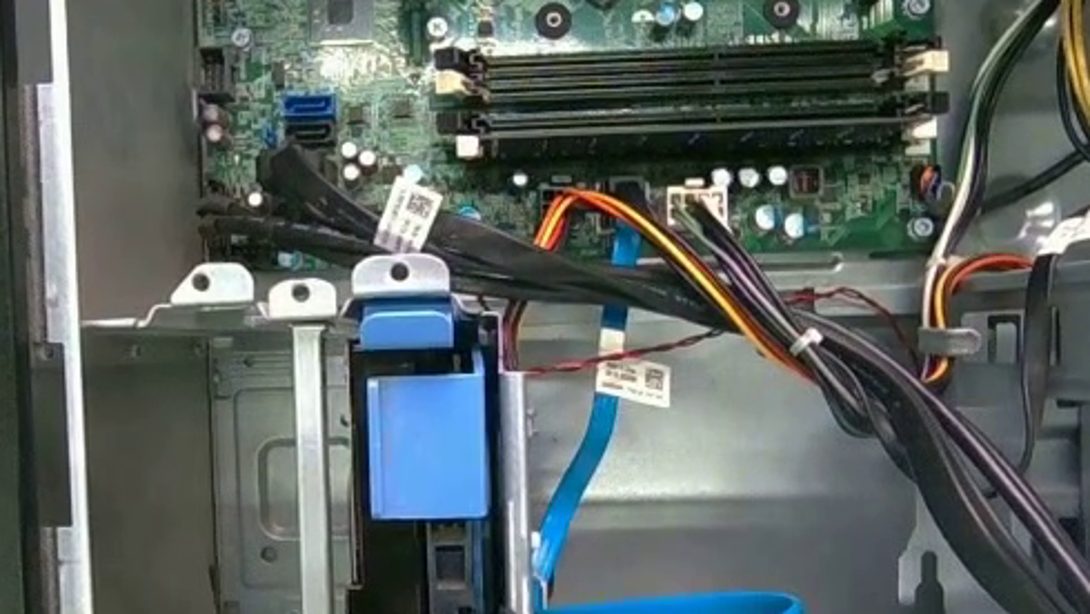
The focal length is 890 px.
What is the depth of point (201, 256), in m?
0.295
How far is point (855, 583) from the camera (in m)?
0.312
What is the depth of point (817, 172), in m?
0.287
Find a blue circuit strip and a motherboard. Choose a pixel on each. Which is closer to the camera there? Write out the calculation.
Blue circuit strip: at (588, 459), depth ≈ 25.3 cm
Motherboard: at (499, 16), depth ≈ 29.6 cm
Compare the depths: 25.3 < 29.6
Closer: blue circuit strip
